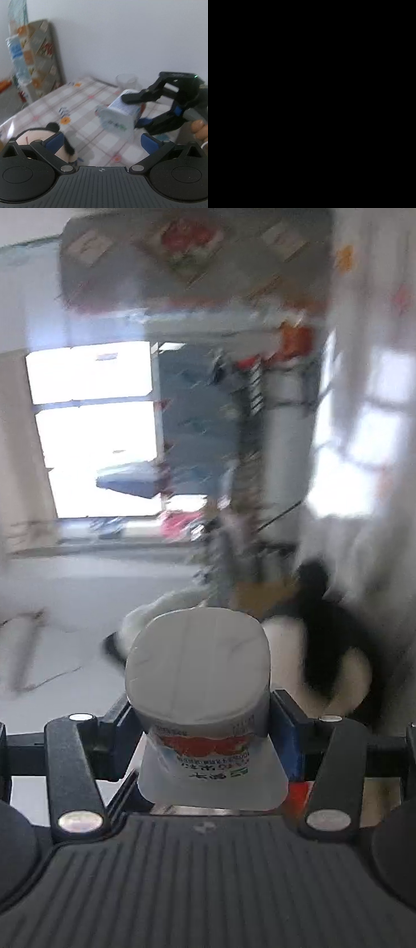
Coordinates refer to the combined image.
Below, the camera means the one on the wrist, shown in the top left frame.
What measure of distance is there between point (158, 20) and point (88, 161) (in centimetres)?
42.7

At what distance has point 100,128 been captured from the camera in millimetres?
335

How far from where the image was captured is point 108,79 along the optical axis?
535 millimetres

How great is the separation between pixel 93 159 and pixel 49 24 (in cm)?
80.2

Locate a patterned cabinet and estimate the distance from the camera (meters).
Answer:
(41, 53), 0.569 meters

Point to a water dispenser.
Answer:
[17,53]

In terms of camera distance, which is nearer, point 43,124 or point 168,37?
point 168,37

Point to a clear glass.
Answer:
(126, 81)

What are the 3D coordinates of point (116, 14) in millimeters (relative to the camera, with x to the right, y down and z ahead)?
(47, -314, 336)

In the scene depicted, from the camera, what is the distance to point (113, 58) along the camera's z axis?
454 mm

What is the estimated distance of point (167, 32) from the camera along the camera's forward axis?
0.269m

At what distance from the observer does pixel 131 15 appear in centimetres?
30.7

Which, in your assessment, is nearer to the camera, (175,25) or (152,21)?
(175,25)

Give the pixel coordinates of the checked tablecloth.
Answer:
[86, 102]

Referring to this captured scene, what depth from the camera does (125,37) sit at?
1.227 ft

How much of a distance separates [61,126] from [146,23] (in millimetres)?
419

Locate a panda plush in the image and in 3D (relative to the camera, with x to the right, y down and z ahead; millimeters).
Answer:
(38,136), at (-126, 62, 200)

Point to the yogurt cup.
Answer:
[118, 112]

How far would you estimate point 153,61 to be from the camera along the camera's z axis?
1.159ft

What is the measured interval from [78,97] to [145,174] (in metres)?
0.424

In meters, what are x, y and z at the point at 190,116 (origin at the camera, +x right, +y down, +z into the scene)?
(0.144, 0.020, 0.162)

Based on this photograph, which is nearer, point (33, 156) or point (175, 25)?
point (33, 156)

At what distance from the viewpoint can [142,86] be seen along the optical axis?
0.432m
